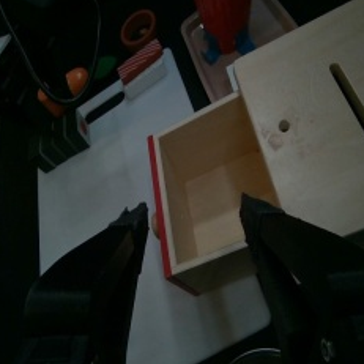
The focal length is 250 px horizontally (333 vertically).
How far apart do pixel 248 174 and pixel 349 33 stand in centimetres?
13.4

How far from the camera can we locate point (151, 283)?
28.1 centimetres

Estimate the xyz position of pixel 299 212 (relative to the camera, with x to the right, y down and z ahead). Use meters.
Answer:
(0.077, 0.015, 0.161)

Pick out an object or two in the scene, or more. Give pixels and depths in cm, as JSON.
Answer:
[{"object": "drawer", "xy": [208, 185], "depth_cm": 29.4}]

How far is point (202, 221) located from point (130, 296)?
0.18m

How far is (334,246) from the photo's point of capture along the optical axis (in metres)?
0.09

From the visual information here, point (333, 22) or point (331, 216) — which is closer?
point (331, 216)

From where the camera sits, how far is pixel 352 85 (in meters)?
0.18

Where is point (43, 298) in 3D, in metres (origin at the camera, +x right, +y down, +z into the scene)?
(-0.040, 0.025, 0.071)

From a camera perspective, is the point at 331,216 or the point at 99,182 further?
the point at 99,182

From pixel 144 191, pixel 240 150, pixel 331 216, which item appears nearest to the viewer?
pixel 331 216

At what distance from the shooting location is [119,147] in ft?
1.21

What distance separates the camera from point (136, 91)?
38.6 centimetres

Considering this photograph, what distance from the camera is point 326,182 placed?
0.16 meters

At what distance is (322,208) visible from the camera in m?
0.16

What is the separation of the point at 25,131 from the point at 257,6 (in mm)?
436

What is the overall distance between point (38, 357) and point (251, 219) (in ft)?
0.32

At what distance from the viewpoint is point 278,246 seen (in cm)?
10.1
